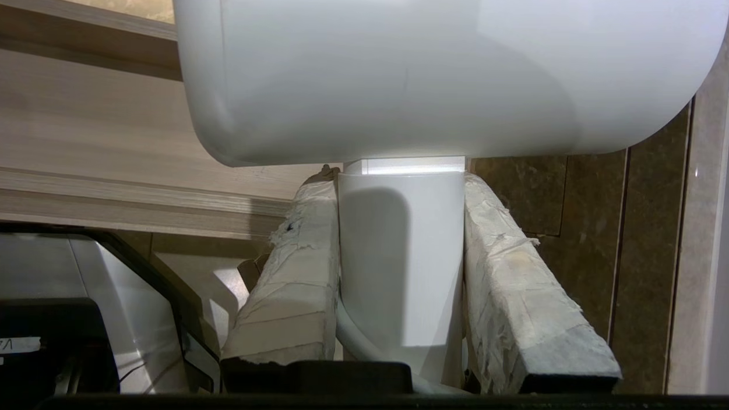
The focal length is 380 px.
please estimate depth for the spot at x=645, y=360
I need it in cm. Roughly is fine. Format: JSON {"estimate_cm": 35}
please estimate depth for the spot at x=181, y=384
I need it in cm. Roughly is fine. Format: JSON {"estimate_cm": 55}
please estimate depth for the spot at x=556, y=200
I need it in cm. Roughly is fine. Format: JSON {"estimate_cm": 49}
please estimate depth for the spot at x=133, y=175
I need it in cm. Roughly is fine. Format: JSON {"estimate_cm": 50}
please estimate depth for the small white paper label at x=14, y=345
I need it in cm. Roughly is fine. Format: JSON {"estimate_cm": 50}
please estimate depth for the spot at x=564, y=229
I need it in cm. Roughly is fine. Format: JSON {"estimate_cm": 47}
